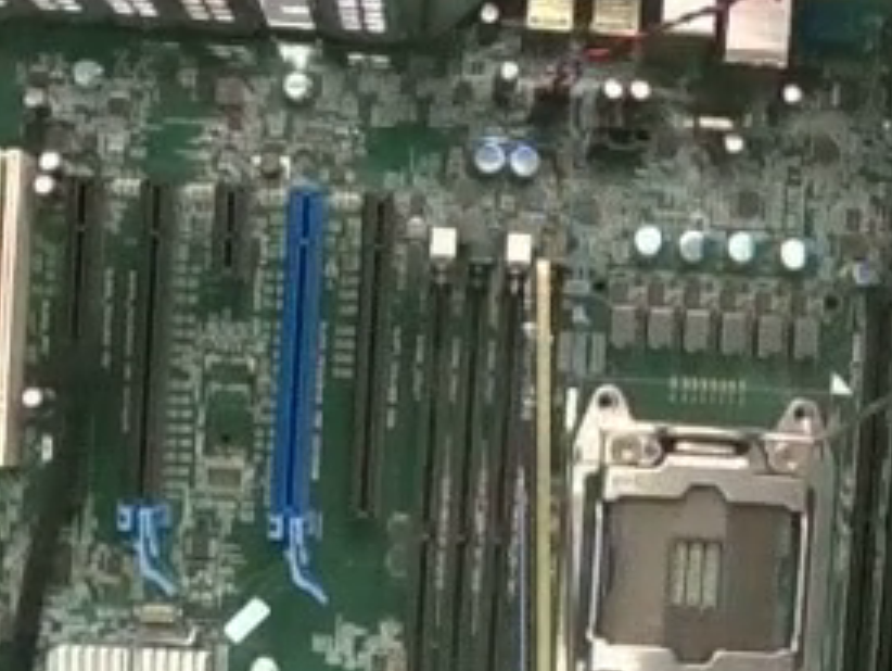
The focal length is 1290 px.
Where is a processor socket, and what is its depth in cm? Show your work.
Location: (691, 620)
Opposite edges: (571, 565), (824, 580)
Apparent span = √((824 − 571)² + (580 − 565)²) = 253 px
Actual span ≈ 7.3 cm
Depth = focal length × actual span ÷ apparent span = 1290 × 7.3 ÷ 253 = 37.2 cm
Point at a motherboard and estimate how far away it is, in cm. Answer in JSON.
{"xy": [613, 454], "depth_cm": 36.2}
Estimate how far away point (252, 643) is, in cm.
36.5
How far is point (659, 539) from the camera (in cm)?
36.4
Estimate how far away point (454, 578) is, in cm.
36.3
